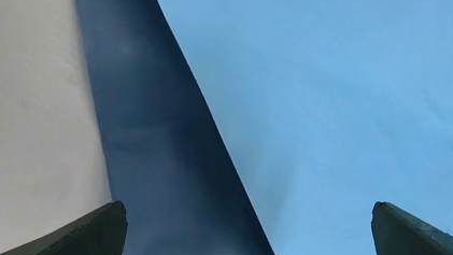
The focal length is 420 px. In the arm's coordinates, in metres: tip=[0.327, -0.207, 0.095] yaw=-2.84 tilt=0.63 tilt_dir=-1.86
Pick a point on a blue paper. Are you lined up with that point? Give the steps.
Blue paper: pixel (377, 44)
Spot straight below the gripper: (191, 145)
Error right in the picture ≈ 0.099 m
Error up in the picture ≈ 0.048 m
Picture right, in the arm's axes = (cos(yaw), sin(yaw)) = (cos(-2.84), sin(-2.84)) = (-0.955, -0.297)
Picture up, in the arm's axes = (-sin(yaw), cos(yaw)) = (0.297, -0.955)
Move = error right · picture right + error up · picture up = 0.099 · (-0.955, -0.297) + 0.048 · (0.297, -0.955) = (-0.080, -0.075) m
New position = tip + move = (0.327, -0.207) + (-0.080, -0.075) = (0.247, -0.282) m
Length of the move = √((-0.080)² + (-0.075)²) = 0.110 m
Lined up (within 0.02 m)? 0.110 ≥ 0.02, so no
